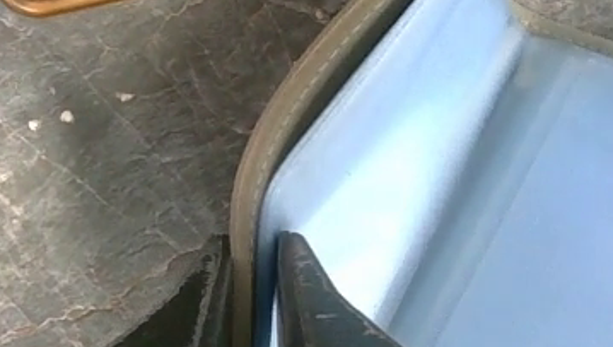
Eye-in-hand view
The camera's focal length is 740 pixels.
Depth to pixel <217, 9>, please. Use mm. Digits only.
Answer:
167
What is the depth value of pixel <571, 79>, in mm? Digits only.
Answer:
169
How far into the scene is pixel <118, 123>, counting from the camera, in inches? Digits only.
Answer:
6.5
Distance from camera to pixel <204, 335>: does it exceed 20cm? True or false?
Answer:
false
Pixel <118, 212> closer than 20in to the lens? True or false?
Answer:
true
